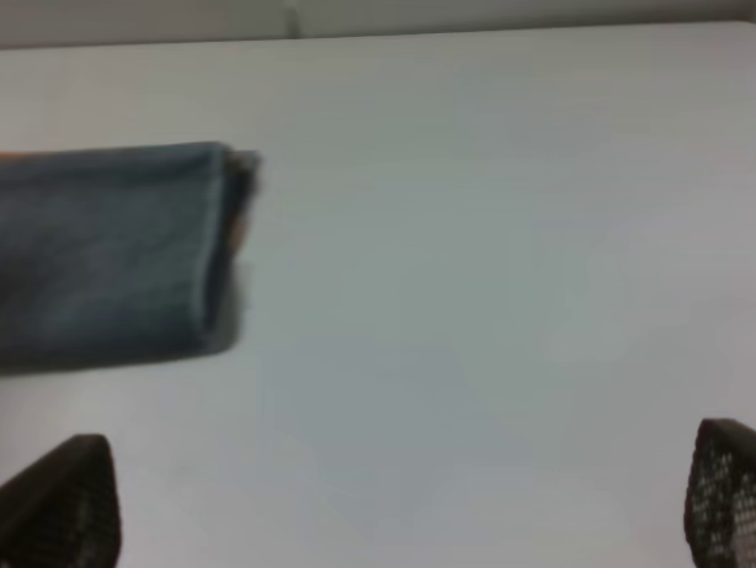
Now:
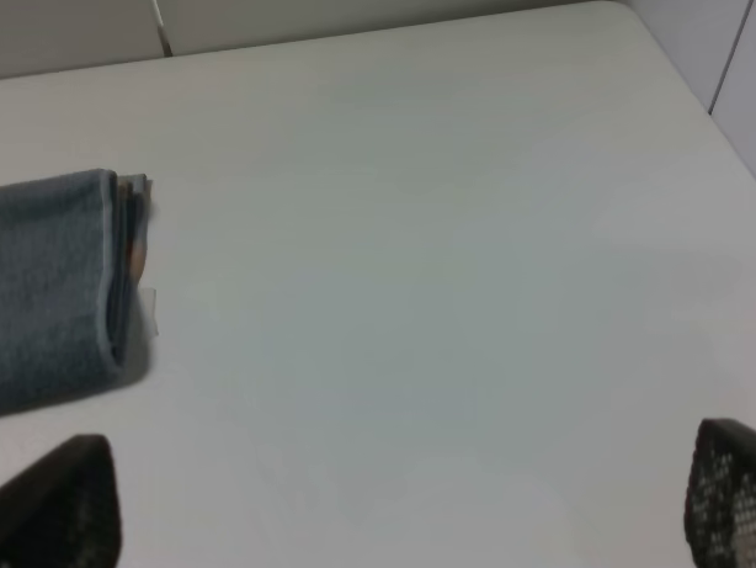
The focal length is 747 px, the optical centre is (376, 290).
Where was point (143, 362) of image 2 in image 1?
[231, 333]
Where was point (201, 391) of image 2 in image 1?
[283, 370]
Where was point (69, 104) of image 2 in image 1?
[194, 75]
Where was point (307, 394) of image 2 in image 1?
[386, 389]
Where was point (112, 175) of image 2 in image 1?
[226, 149]
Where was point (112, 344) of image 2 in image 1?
[206, 312]
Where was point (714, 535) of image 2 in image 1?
on the gripper
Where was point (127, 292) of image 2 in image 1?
[225, 264]
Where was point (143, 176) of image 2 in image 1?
[255, 153]
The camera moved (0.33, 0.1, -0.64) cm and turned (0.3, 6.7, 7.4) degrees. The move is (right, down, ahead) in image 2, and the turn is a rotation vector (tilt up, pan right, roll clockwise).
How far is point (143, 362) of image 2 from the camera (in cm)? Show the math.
Same point in image 1: (231, 333)
Lens distortion: small
Corrected for the turn = (231, 333) rotated by (-0.3, -6.7, -7.4) degrees = (145, 363)
Disparity in x = 145 - 143 = 2 px, too small to triangulate
Estimated depth ≈ 45.1 cm
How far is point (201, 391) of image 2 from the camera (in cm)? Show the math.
Same point in image 1: (283, 370)
Lens distortion: small
Corrected for the turn = (283, 370) rotated by (-0.3, -6.7, -7.4) degrees = (204, 393)
Disparity in x = 204 - 201 = 3 px, too small to triangulate
Estimated depth ≈ 43.6 cm
